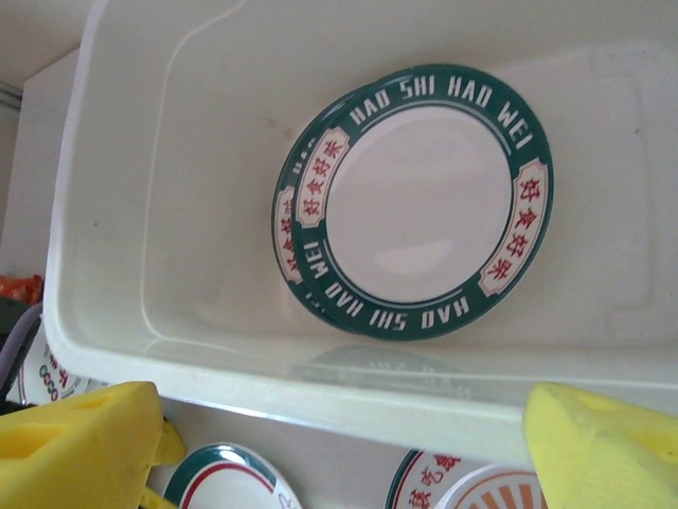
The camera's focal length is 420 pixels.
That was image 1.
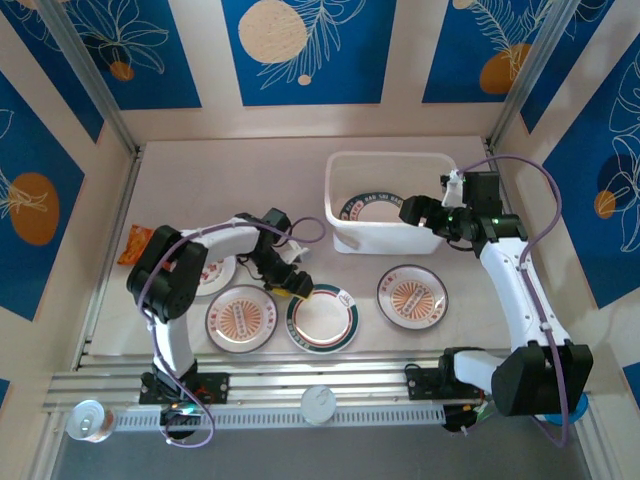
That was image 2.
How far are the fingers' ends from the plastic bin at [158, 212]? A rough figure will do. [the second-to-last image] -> About 22cm
